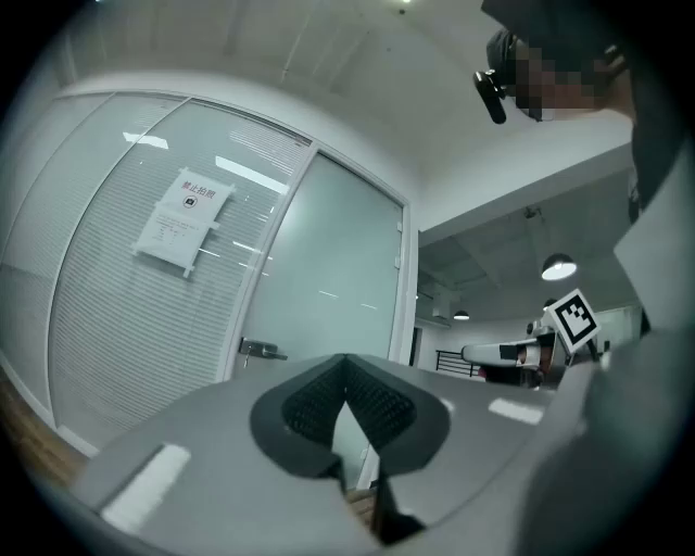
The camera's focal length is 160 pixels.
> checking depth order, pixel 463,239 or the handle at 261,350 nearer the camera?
The handle at 261,350 is closer to the camera.
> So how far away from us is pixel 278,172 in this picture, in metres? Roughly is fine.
Roughly 0.80m from the viewpoint.
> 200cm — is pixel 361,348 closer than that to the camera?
Yes
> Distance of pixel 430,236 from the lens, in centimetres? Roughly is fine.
The camera is 133cm from pixel 430,236.
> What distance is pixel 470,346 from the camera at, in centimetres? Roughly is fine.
I'd say 19cm.
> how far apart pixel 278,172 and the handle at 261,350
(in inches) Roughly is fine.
Close to 37in.
